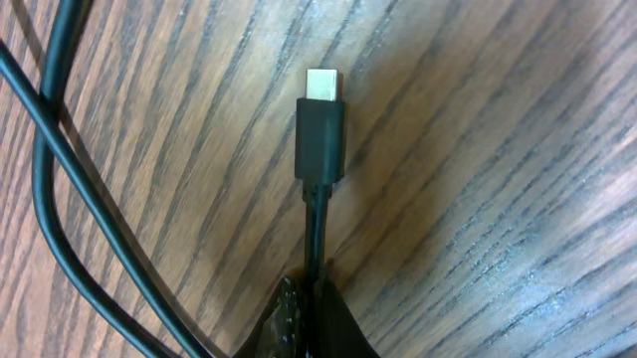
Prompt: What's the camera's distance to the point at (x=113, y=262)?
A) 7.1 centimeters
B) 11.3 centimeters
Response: B)

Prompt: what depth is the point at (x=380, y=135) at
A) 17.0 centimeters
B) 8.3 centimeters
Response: B)

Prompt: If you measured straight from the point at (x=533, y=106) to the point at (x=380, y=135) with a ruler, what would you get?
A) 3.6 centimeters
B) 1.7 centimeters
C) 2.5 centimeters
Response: A)

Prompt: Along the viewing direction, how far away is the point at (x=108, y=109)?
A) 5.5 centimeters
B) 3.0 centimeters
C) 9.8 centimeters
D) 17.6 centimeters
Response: C)

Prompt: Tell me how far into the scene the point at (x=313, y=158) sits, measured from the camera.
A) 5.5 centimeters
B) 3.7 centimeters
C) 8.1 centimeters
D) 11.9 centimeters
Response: C)

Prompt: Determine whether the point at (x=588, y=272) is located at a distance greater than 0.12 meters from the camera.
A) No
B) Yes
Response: A)

